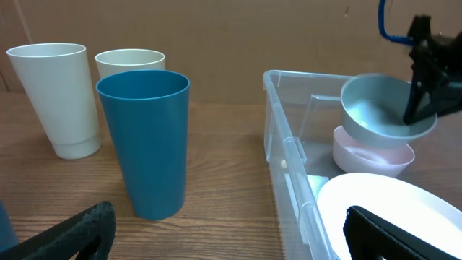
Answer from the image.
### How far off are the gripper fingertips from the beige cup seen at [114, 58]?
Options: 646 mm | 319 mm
319 mm

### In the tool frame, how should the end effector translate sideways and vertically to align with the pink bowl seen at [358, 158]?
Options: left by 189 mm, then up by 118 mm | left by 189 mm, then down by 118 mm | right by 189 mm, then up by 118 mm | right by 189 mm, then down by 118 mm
right by 189 mm, then down by 118 mm

